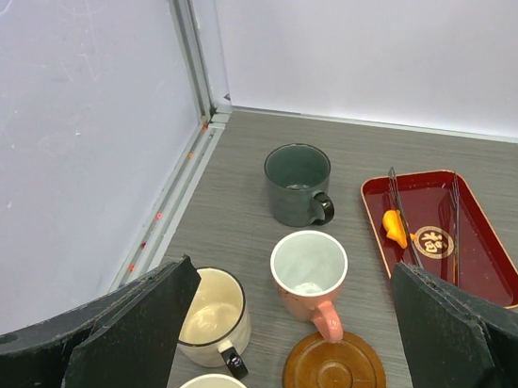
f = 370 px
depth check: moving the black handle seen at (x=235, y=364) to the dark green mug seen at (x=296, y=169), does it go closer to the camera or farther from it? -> Farther.
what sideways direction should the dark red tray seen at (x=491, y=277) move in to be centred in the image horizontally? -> Left.
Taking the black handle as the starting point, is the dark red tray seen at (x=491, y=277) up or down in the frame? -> Up.
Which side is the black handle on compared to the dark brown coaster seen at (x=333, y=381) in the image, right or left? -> Left.
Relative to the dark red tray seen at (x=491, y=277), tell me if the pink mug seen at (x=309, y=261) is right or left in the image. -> Left.
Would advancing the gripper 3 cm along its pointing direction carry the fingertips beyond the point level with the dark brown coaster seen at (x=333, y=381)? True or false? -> False.
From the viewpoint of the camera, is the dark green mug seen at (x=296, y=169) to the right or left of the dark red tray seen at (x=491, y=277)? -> Left.
